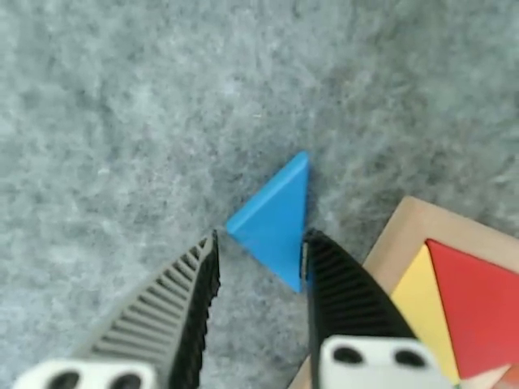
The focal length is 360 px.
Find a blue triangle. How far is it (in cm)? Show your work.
Position in the image: (276, 217)
Endpoints: (231, 217), (304, 222)
Size in pixels = √((304 - 231)² + (222 - 217)²) = 73 px
Real size ≈ 2.4 cm
Depth = focal length · real size / size in pixels = 360 · 2.4 / 73 = 11.8 cm
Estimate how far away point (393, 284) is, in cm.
12.3
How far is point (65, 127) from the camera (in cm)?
11.0
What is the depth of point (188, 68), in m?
0.104
